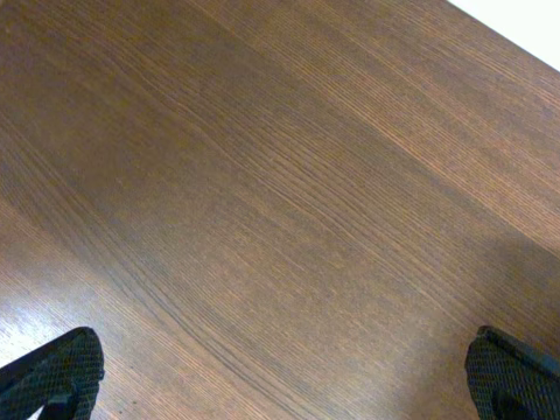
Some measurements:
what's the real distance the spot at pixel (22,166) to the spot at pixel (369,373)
40.7 centimetres
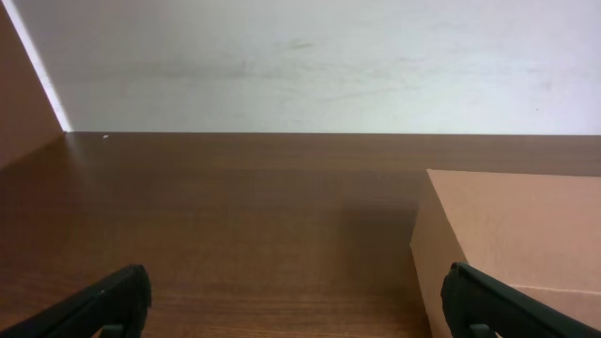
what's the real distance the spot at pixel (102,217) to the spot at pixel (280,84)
37.9 centimetres
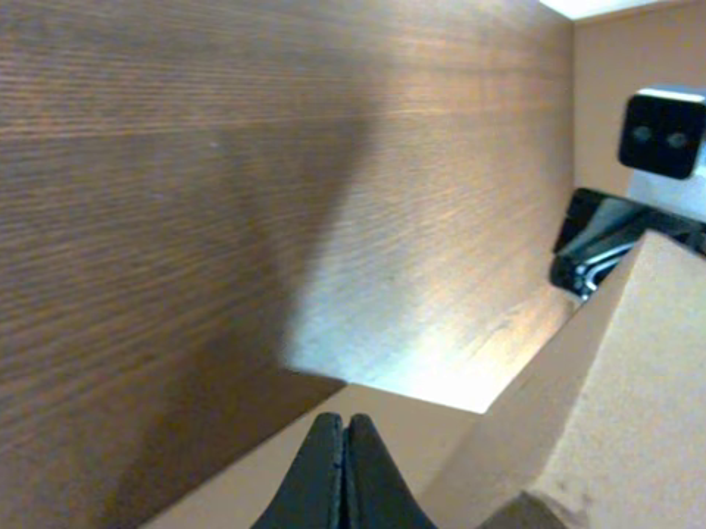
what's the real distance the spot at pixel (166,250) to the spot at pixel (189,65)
8.9 centimetres
